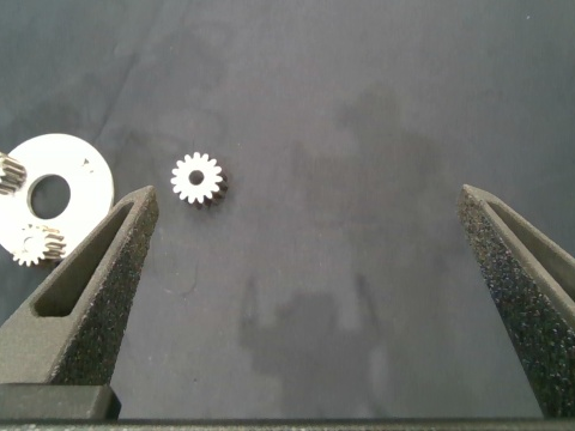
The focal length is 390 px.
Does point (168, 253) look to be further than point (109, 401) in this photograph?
Yes

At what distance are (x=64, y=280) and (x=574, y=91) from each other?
1.586 feet

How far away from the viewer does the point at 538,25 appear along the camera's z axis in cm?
41.5

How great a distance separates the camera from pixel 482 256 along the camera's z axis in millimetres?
113

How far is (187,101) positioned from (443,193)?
11.14 inches

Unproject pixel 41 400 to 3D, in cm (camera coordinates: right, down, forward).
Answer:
(-3.9, 2.9, 6.0)

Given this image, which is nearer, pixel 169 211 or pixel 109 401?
pixel 109 401

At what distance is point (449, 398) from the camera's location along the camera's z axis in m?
0.358

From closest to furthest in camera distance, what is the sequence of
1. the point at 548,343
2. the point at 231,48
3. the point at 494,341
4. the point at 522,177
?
the point at 548,343 < the point at 494,341 < the point at 522,177 < the point at 231,48

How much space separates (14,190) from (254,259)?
10.48 inches

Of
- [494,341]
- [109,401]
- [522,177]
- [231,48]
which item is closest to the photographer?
[109,401]

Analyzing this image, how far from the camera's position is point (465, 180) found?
390 millimetres

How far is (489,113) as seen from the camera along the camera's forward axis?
0.400m

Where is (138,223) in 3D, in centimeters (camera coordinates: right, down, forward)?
(-4.1, 0.2, 10.4)

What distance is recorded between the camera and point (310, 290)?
37.9 centimetres

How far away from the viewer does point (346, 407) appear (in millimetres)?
360

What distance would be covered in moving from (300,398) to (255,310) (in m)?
0.090

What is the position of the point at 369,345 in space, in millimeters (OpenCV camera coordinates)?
(76, 122, 368)

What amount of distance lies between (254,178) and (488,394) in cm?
29.7

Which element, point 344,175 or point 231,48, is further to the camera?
point 231,48

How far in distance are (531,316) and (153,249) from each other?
35.9 centimetres

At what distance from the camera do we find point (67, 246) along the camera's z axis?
381 millimetres

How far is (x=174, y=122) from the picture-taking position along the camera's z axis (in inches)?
16.31
